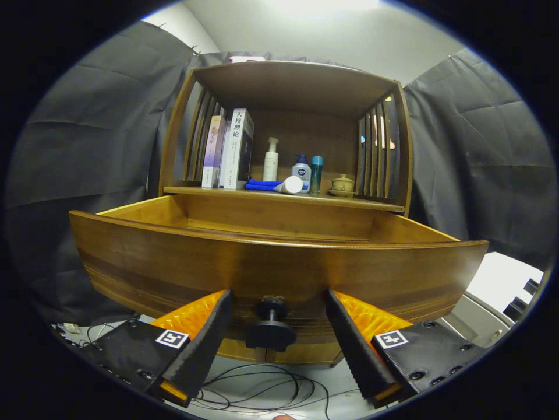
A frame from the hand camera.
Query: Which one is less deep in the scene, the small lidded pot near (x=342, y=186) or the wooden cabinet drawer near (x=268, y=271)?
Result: the wooden cabinet drawer
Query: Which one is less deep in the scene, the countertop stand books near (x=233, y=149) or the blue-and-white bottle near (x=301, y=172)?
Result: the countertop stand books
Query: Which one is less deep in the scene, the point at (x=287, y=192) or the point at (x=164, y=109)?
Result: the point at (x=287, y=192)
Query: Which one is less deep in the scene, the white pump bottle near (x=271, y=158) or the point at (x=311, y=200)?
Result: the point at (x=311, y=200)
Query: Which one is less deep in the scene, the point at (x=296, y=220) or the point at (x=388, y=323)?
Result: the point at (x=388, y=323)
